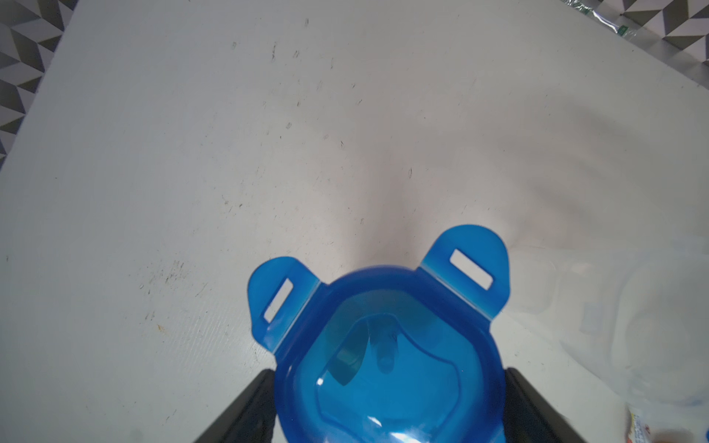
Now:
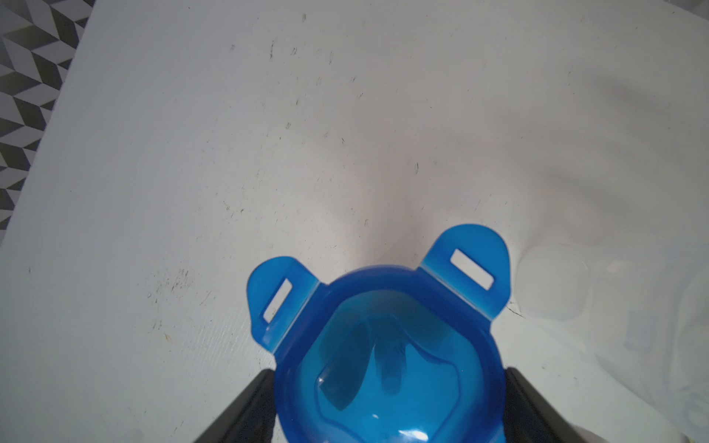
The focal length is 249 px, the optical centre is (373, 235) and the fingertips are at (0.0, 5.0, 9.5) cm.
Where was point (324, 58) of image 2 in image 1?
[325, 63]
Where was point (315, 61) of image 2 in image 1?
[316, 65]
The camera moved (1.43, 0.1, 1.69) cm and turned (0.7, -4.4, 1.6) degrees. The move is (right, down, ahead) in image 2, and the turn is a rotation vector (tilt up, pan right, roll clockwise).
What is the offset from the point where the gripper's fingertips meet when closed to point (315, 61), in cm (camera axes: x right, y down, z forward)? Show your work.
Match in image 1: (316, 65)
Lens distortion: small
Corrected for the turn = (316, 65) rotated by (-0.7, 4.4, -1.6) degrees = (332, 73)
Parallax in x = 332 - 315 = 17 px
Pixels from centre = 332 - 373 = -41 px
Depth = (focal length * move right - pixels from centre * move ahead) / parallax = (249 * 1.43 - (-41) * 1.69) / 17 = (356.07 - (-69.29)) / 17 = 425.36 / 17 = 25.0 cm
Right of the camera ≈ -5.9 cm
Down from the camera ≈ -16.5 cm
From the fingertips = (right, down, depth) - fingertips = (-5.9, -16.5, 25.0) - (0.0, 5.0, 9.5) = (-5.9, -21.5, 15.5) cm
Would closing now pinch that exact spot? no
